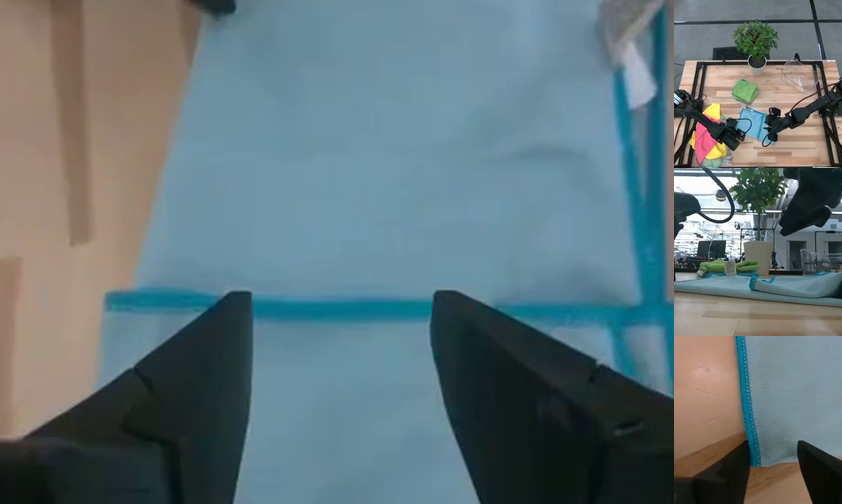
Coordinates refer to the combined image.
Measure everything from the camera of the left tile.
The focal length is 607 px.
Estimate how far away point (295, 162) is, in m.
0.23
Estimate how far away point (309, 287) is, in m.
0.20
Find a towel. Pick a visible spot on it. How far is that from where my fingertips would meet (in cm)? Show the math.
Where the fingertips would meet: at (343, 310), depth ≈ 10.9 cm
Towel: at (395, 130), depth ≈ 22.5 cm
Ahead = object depth - fingertip depth = 22.5 - 10.9 = 11.6 cm
Right of the fingertips ≈ 3.1 cm
Down from the fingertips ≈ -4.7 cm
Straight-line distance = √(ahead² + right² + down²) = √(11.6² + 3.1² + (-4.7)²) = 12.9 cm
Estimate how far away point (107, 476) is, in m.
0.04
